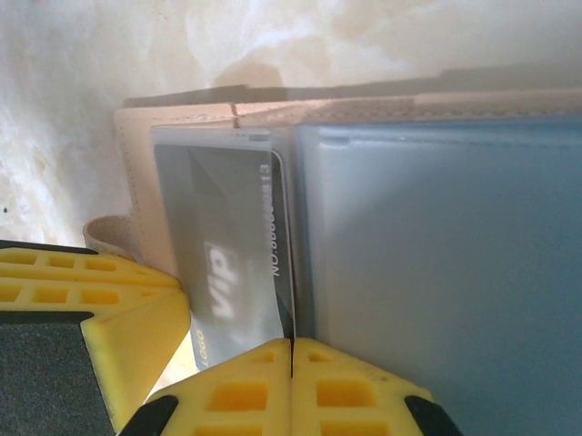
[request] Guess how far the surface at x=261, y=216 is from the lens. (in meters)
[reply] 0.084 m
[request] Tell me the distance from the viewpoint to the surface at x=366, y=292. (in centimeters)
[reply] 7.2 cm
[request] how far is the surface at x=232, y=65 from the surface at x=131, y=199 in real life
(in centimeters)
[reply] 6.9 cm
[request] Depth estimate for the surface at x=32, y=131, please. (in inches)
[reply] 7.0 in
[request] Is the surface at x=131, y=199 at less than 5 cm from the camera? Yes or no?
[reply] no
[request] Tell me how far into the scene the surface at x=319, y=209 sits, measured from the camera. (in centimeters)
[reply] 7.3 cm
